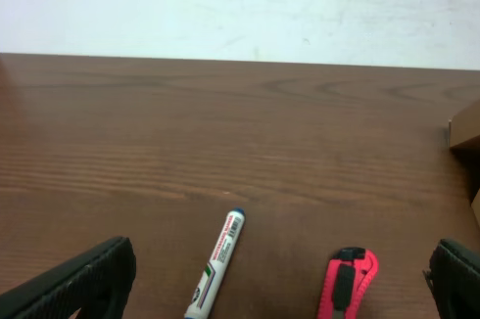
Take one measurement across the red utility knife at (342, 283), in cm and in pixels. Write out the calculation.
True size: about 2.9 cm
Edge pixels: (325, 279), (364, 289)
Size in pixels = sqrt((364 - 325)^2 + (289 - 279)^2) = 40 px
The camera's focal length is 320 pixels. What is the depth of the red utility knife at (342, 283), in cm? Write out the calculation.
Depth = focal length * true size / size in pixels = 320 * 2.9 / 40 = 23.2 cm
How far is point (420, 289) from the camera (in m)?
0.244
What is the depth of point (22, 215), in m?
0.293
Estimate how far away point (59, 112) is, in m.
0.440
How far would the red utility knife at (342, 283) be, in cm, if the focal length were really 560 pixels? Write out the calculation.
Depth = focal length * true size / size in pixels = 560 * 2.9 / 40 = 40.6 cm
